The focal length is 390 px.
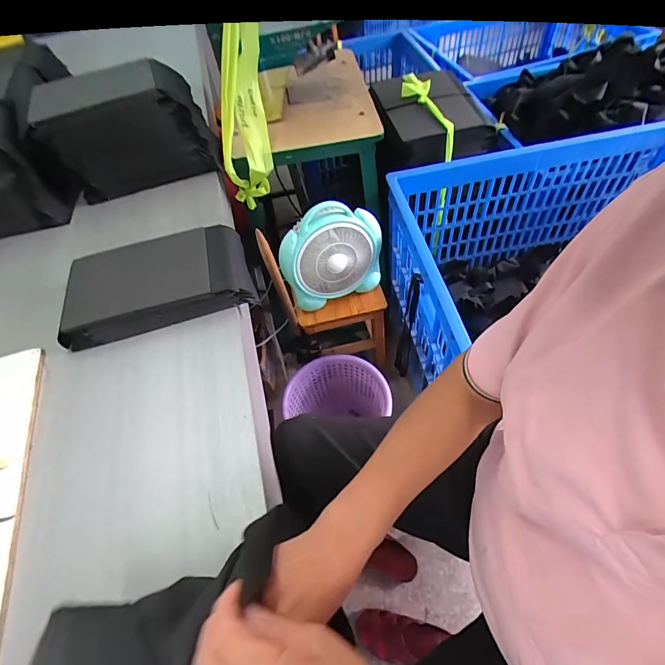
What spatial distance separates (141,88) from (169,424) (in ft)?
1.952

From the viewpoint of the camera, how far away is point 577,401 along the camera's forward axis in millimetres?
255

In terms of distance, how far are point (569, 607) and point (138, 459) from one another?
468mm

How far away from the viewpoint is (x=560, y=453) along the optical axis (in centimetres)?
26.2

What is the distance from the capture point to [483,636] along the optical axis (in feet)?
1.614

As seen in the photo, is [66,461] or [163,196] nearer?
[66,461]

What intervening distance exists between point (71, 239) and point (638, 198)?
0.875m

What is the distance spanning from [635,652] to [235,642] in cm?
22.6

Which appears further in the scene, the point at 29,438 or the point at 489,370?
the point at 29,438

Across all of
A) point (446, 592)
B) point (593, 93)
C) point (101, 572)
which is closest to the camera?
point (101, 572)

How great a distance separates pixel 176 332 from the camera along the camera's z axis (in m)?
0.589

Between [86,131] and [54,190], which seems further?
[54,190]

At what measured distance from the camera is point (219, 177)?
83.4 centimetres

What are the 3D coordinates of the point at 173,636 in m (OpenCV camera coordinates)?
(-0.114, 0.218, 0.280)

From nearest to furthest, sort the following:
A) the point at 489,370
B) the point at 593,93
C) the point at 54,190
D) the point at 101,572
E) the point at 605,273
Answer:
the point at 605,273 < the point at 489,370 < the point at 101,572 < the point at 54,190 < the point at 593,93

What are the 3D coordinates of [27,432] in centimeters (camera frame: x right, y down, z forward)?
(-39.9, 13.1, 51.1)

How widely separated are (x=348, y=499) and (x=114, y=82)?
818mm

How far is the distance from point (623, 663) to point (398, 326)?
1.150 meters

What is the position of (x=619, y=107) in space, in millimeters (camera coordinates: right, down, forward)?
(782, -614, 1065)

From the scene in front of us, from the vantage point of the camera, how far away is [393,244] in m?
1.109

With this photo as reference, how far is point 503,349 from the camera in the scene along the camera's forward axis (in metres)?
0.348

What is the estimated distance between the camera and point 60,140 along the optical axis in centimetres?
68.9

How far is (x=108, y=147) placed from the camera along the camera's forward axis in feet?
2.354
